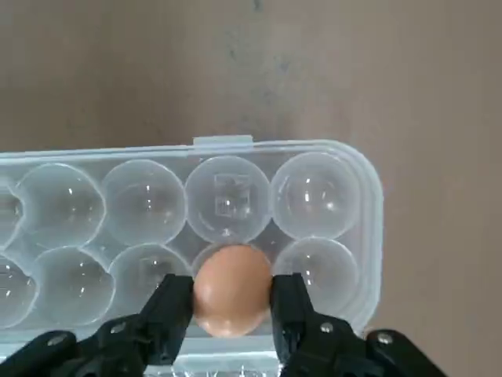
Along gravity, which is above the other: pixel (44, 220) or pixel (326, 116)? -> pixel (44, 220)
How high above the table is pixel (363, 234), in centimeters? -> 3.1 centimetres
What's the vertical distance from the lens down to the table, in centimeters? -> 19.2 centimetres
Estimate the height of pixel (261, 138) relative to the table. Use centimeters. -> 0.0 centimetres
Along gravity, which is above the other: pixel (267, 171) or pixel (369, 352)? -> pixel (369, 352)
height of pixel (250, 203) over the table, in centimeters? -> 1.9 centimetres
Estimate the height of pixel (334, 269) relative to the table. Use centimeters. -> 1.9 centimetres
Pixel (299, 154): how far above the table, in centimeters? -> 2.9 centimetres
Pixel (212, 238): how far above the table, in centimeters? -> 2.3 centimetres
